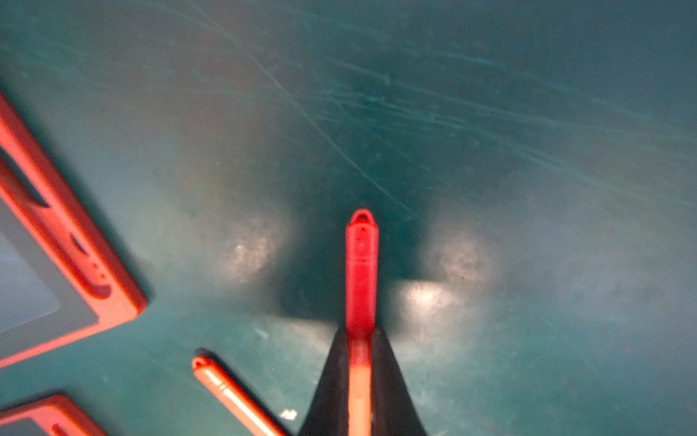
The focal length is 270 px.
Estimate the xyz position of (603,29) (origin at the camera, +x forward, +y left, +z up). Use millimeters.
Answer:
(58, -60, 41)

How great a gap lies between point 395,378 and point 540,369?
0.062m

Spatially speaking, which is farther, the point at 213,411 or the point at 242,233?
the point at 213,411

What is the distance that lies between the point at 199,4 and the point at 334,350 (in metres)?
0.094

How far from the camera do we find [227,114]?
0.072m

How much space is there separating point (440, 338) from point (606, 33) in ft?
0.302

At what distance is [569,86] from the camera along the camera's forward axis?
0.209ft

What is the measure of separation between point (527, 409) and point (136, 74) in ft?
0.542

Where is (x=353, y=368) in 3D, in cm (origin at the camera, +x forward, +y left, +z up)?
(9.5, -0.2, -4.6)

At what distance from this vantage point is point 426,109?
0.068m

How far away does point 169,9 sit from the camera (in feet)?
0.207

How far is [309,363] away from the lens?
0.105 m

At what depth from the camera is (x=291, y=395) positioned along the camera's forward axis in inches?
4.39

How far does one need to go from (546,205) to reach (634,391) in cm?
8.2

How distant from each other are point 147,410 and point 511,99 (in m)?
0.169

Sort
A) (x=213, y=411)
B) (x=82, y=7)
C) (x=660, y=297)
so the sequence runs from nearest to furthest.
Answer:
(x=82, y=7)
(x=660, y=297)
(x=213, y=411)

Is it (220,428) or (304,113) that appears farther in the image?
(220,428)

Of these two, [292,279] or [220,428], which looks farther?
[220,428]

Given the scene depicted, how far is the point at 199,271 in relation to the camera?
0.092m

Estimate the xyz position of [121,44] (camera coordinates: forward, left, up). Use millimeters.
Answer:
(67, 58, 41)

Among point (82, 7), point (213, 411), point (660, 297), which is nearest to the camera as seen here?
point (82, 7)

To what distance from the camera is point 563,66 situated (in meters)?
0.062

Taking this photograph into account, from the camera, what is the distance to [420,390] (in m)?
0.107
